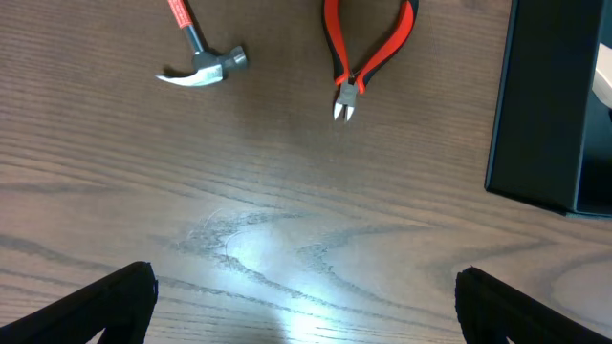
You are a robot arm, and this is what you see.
* **offset from gripper axis to the small hammer:** 70mm to the left; 43mm up.
* **offset from gripper axis to the pliers:** 33mm to the right; 30mm up.
* **viewer distance to the small hammer:** 224mm.
* **the pliers along-axis distance ahead of gripper:** 173mm.
